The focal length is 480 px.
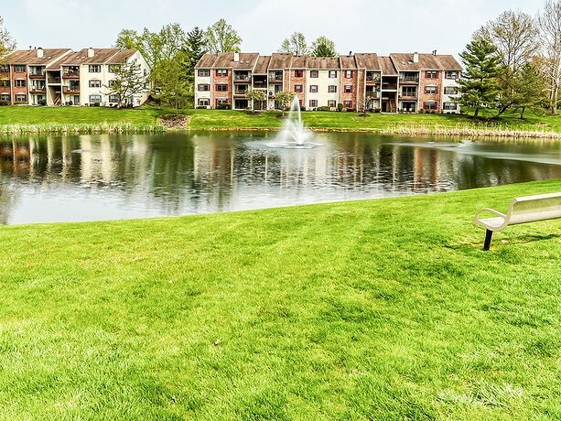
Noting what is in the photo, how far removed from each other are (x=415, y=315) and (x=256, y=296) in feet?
7.82

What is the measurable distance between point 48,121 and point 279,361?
72.7 metres

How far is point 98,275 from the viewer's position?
8.75 metres

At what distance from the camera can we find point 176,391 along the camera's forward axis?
5.18 m

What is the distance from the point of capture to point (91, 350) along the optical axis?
19.7 ft

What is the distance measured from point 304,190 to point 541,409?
21756 mm

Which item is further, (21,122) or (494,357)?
(21,122)

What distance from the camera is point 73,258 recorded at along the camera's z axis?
32.1 feet

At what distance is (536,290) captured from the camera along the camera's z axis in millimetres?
7397

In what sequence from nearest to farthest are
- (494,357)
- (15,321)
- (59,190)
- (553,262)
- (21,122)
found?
1. (494,357)
2. (15,321)
3. (553,262)
4. (59,190)
5. (21,122)

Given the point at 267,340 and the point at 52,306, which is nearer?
the point at 267,340

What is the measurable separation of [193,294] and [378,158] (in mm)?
34391

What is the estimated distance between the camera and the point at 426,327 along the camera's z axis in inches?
253

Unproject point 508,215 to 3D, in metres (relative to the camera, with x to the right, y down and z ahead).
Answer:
(4.10, 0.06, 8.90)

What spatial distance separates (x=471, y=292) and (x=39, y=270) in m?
7.60

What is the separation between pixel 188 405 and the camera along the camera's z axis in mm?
4935

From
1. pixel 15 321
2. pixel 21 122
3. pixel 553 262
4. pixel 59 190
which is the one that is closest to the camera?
pixel 15 321

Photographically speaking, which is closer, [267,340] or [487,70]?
[267,340]

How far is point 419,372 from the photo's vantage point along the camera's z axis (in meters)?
5.38

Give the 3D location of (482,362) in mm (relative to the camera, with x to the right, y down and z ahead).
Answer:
(2217, 1656, 5584)

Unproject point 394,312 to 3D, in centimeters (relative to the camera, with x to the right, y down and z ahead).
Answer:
(157, 139, 687)

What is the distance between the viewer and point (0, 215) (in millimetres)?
19687

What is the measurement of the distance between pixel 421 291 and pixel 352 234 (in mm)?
3796
